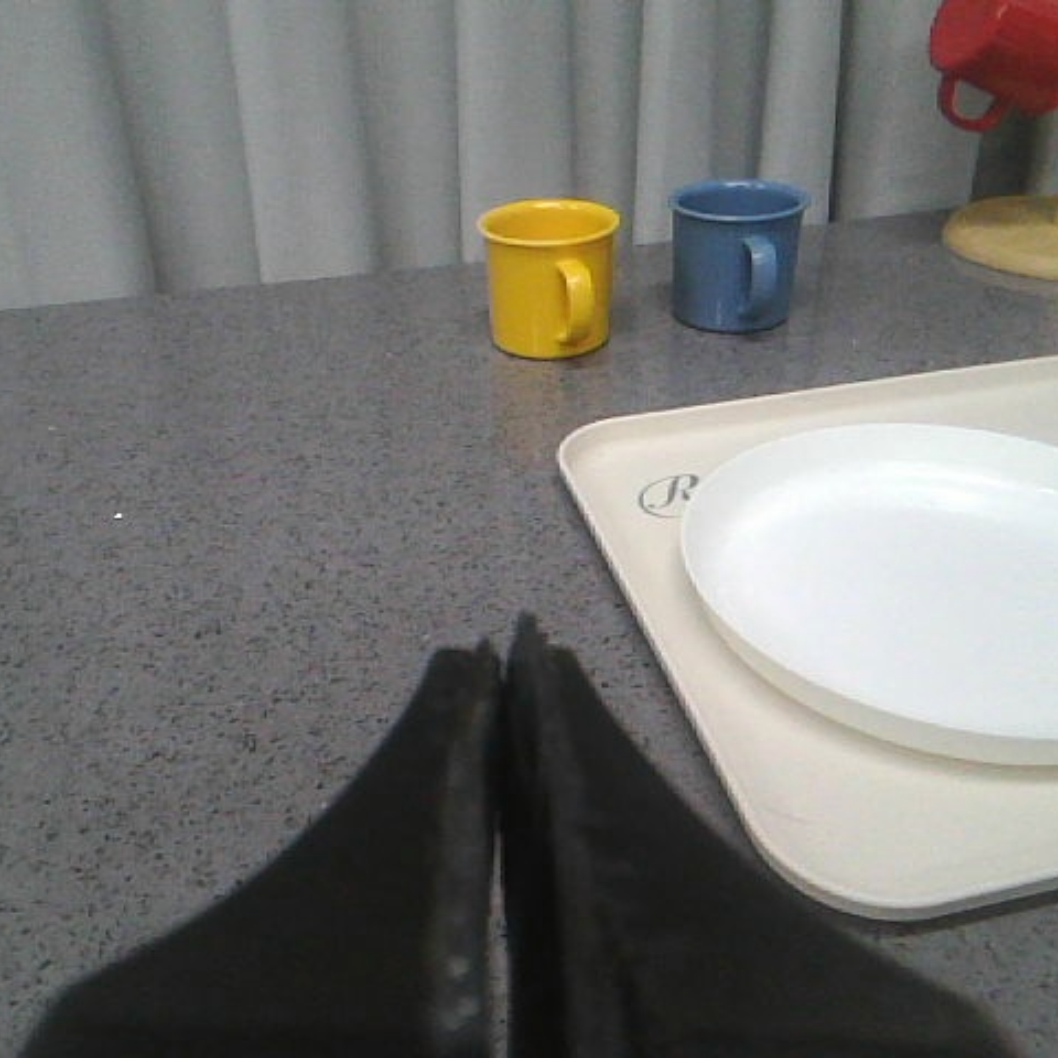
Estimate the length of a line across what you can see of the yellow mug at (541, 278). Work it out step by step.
True size: about 6.7 cm
Edges: (488, 278), (611, 278)
Size in the image = 611 - 488 = 123 px
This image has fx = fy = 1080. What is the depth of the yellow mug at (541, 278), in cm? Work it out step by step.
Distance from the camera = focal length * true size / size in the image = 1080 * 6.7 / 123 = 58.8 cm
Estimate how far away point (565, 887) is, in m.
0.074
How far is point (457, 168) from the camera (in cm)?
72.1
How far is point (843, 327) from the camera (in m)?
0.617
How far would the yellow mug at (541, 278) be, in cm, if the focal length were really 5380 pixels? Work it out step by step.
Distance from the camera = focal length * true size / size in the image = 5380 * 6.7 / 123 = 293.1 cm
